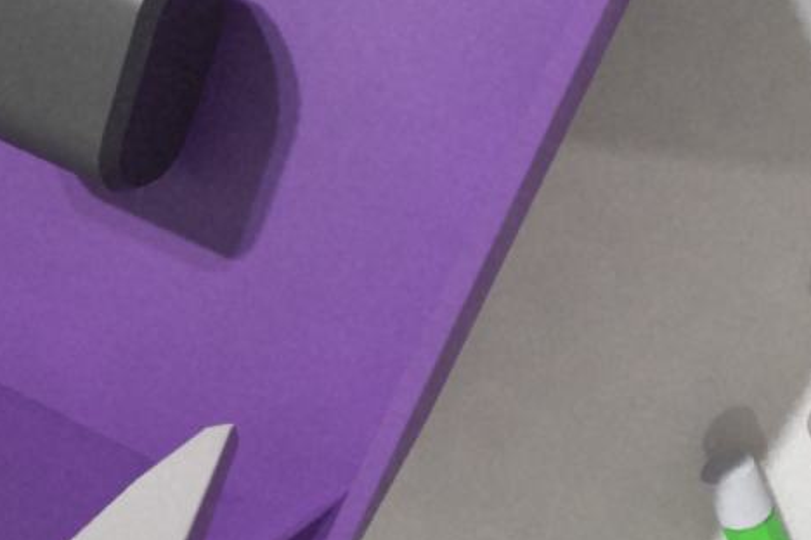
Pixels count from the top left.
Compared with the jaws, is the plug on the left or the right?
Hmm, left.
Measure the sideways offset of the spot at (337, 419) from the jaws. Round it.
Roughly 3cm left for the spot at (337, 419).
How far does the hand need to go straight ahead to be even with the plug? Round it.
Roughly 3cm ahead of the tips.
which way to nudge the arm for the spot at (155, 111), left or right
Easy: left.
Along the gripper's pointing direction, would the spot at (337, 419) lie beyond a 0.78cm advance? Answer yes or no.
yes
